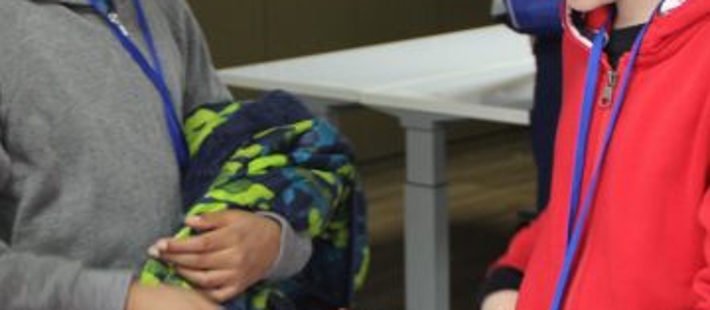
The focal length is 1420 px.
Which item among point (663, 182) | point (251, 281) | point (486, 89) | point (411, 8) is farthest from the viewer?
point (411, 8)

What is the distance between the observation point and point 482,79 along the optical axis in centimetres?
364

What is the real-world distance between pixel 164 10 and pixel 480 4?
4.98 metres

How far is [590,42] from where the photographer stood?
1423 mm

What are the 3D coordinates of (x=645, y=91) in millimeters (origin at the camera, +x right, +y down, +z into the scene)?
(263, -58, 1323)

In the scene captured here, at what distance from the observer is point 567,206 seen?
1410 mm

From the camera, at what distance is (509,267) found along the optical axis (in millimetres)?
1632

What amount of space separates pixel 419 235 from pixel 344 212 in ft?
5.97

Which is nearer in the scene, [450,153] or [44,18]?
[44,18]

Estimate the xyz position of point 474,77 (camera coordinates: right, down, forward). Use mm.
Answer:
(303, -197, 3685)

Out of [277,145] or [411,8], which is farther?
[411,8]

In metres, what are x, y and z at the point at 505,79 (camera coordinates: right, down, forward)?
(0.38, -0.19, 3.62)

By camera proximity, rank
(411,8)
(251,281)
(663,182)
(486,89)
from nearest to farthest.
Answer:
(663,182) → (251,281) → (486,89) → (411,8)

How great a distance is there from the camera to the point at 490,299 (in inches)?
63.3

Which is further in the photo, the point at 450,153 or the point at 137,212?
the point at 450,153

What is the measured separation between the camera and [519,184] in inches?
234

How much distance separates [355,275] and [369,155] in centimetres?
453

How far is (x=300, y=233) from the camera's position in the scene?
5.29 ft

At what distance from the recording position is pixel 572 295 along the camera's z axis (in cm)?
138

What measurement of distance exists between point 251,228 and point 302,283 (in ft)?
0.69

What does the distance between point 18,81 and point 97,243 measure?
0.20 m

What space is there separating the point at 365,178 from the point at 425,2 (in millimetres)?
901

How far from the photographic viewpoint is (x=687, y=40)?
1296 mm
